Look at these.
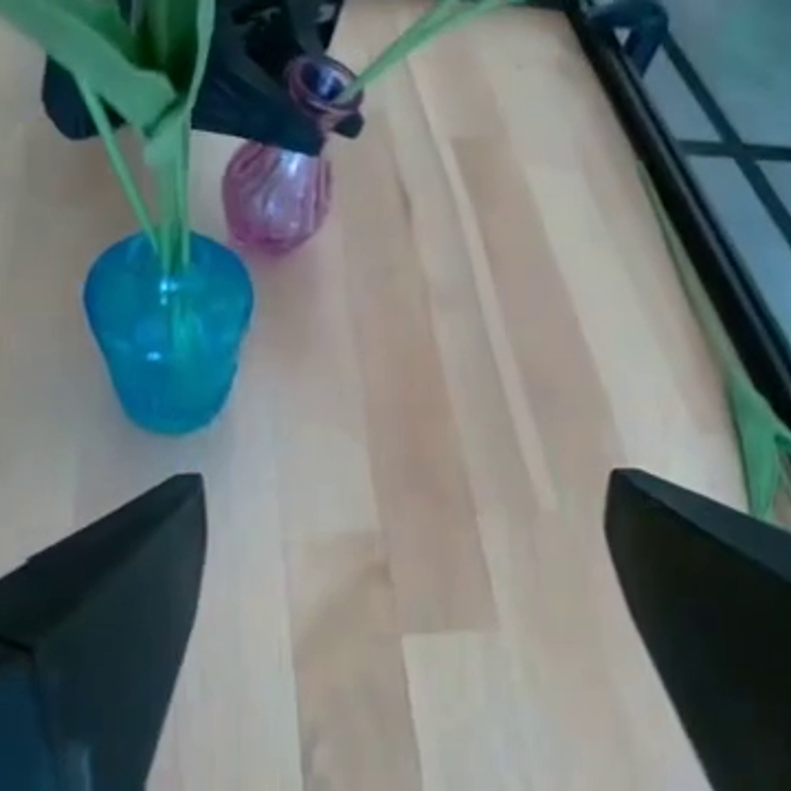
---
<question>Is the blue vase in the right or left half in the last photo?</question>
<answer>Left.</answer>
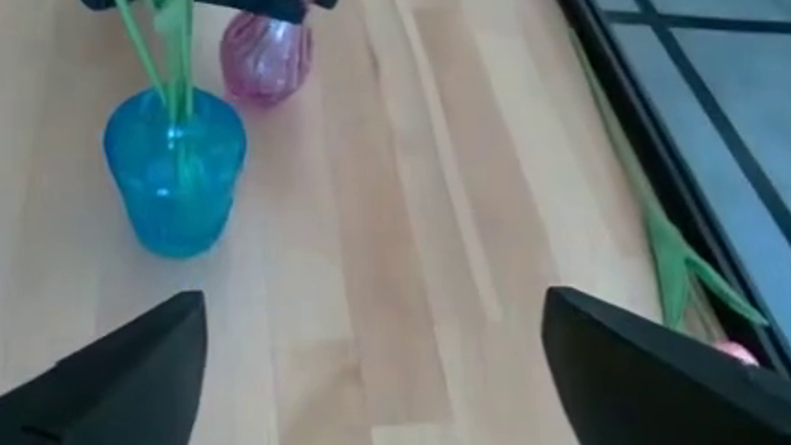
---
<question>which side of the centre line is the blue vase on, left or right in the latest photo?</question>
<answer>Left.</answer>
